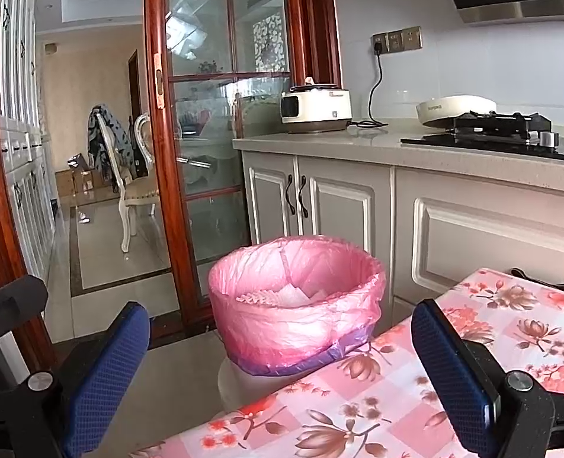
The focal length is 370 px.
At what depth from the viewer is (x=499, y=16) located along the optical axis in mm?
831

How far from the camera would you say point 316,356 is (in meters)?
0.426

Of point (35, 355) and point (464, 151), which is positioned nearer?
point (464, 151)

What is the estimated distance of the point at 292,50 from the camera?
158.0cm

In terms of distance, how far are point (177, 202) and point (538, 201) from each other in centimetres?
126.9

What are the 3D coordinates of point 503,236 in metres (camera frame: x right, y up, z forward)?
(0.405, -0.018, 0.583)

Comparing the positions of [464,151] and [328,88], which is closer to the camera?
[464,151]

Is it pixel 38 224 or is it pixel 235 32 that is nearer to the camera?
pixel 235 32

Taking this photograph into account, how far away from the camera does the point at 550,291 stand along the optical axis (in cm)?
47.6

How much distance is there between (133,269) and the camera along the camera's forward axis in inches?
90.23

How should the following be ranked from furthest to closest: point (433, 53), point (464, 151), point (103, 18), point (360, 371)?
point (103, 18), point (433, 53), point (464, 151), point (360, 371)

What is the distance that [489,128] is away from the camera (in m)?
0.745

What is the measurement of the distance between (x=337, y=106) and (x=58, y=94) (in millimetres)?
5078

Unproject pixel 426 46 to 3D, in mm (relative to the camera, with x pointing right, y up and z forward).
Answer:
(550, 682, 1180)

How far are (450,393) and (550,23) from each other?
47.76 inches

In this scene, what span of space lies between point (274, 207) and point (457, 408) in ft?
4.002

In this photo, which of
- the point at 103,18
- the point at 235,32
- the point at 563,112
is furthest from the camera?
the point at 103,18

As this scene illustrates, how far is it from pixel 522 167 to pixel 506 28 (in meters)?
0.751

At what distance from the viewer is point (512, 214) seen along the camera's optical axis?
55.6cm

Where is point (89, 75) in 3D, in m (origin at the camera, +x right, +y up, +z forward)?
(-2.988, 2.328, 4.718)

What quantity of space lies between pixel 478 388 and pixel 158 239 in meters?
3.006

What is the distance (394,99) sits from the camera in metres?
1.395

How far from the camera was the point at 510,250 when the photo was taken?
57.7 centimetres
